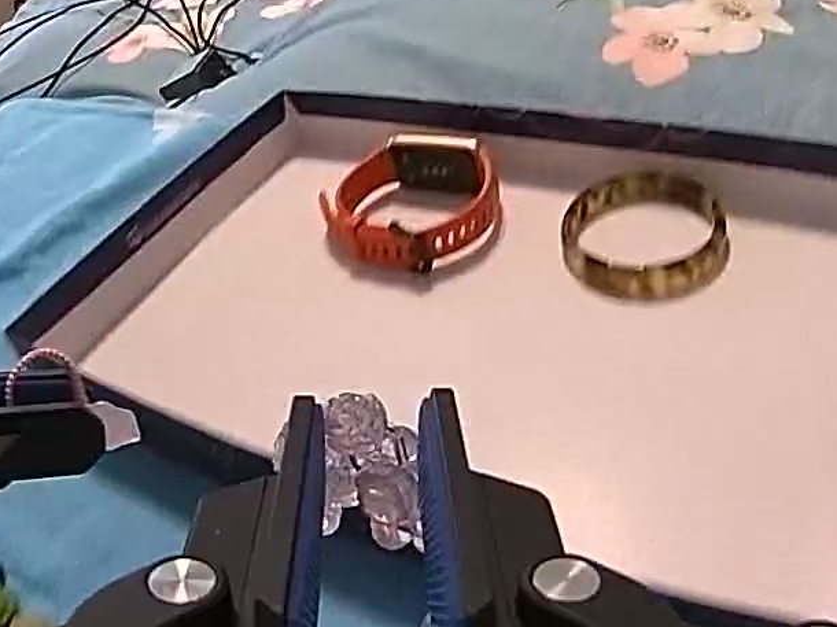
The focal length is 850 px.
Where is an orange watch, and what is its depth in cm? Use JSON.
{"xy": [417, 161], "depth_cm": 35.4}
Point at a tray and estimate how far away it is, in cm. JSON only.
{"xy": [722, 445], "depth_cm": 22.3}
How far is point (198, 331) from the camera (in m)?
0.33
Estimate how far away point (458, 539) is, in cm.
8.7
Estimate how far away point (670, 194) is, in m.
0.32
